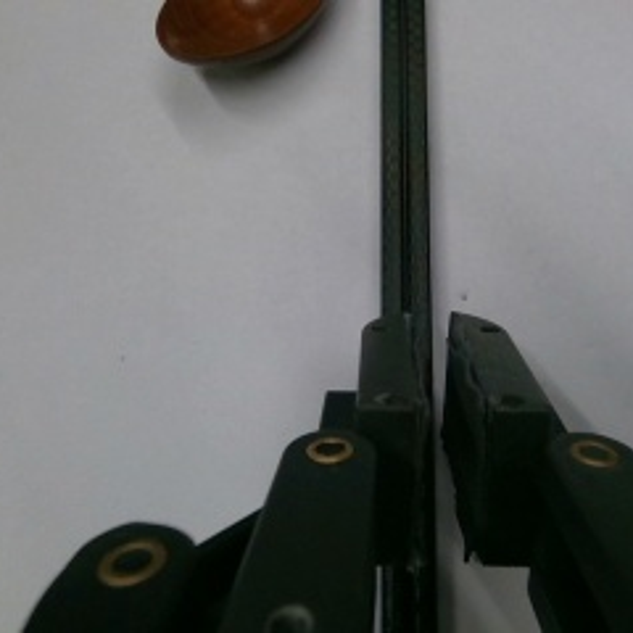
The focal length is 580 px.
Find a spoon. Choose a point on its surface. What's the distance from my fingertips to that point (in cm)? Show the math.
Where the fingertips would meet: at (416, 350), depth ≈ 11.2 cm
Spoon: at (214, 32), depth ≈ 14.6 cm
Ahead = object depth - fingertip depth = 14.6 - 11.2 = 3.4 cm
Right of the fingertips ≈ -4.9 cm
Down from the fingertips ≈ -7.9 cm
Distance = sqrt(ahead^2 + right^2 + down^2) = sqrt(3.4^2 + (-4.9)^2 + (-7.9)^2) = 9.9 cm
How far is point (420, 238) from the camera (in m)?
0.12
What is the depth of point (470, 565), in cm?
8.5
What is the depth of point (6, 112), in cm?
16.1
